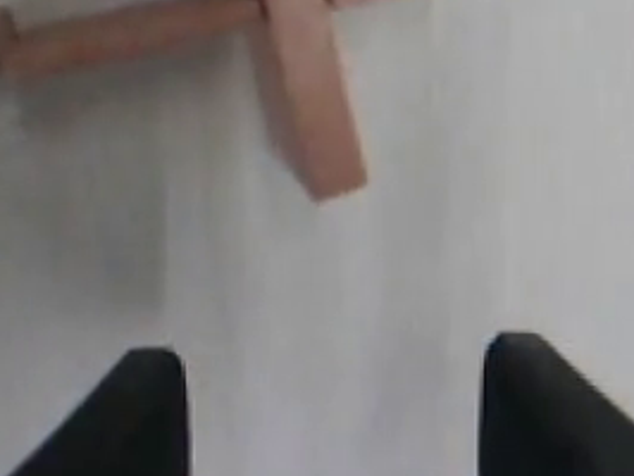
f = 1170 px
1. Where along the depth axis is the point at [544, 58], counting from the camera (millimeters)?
150 mm or so.
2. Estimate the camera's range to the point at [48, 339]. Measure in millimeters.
Roughly 147 mm.
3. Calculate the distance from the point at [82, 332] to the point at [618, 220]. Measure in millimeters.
Best guess: 72 mm.
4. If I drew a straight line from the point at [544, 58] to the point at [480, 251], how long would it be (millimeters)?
About 27 mm.
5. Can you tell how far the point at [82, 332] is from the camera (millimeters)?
Estimated at 147 mm.
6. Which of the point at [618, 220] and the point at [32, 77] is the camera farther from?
The point at [618, 220].
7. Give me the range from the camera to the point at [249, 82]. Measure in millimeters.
The point at [249, 82] sits about 142 mm away.
